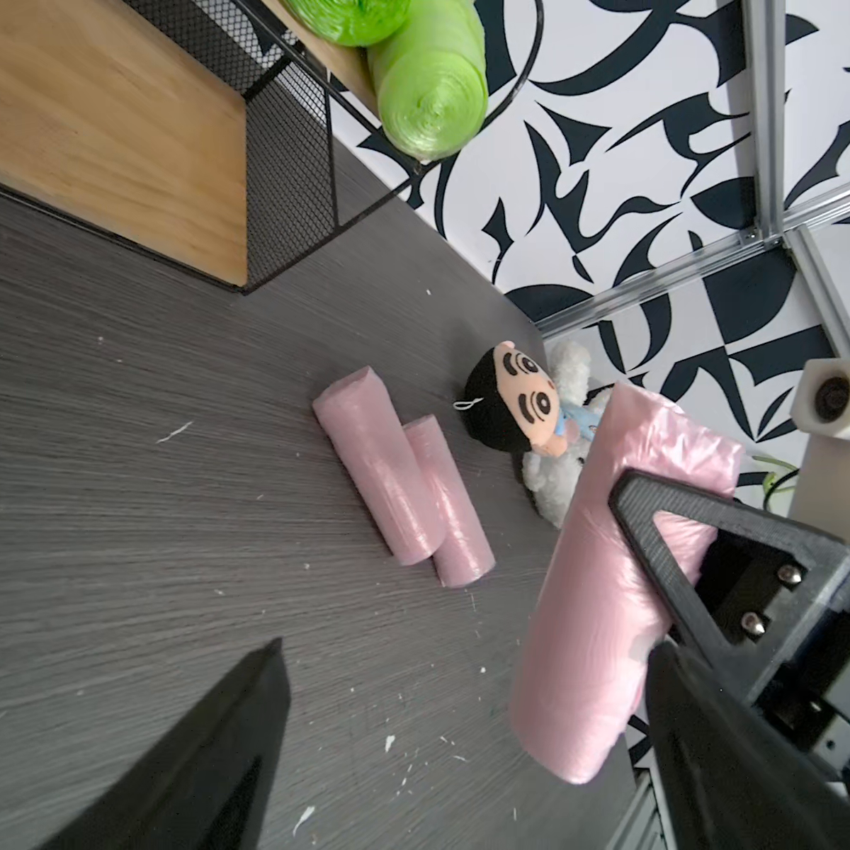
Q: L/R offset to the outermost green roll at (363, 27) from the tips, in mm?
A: Left by 36 millimeters.
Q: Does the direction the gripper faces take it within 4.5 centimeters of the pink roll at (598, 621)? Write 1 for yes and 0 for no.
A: 0
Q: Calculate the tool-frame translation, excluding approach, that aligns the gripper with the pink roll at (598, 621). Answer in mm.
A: Right by 53 millimeters, down by 60 millimeters.
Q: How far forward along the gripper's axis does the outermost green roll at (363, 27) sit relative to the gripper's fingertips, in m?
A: 0.160 meters.
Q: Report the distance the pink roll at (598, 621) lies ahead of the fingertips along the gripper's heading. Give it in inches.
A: 2.5 inches.
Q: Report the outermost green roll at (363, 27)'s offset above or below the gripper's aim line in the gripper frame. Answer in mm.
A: Up by 128 millimeters.
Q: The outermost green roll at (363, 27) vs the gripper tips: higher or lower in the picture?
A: Higher.
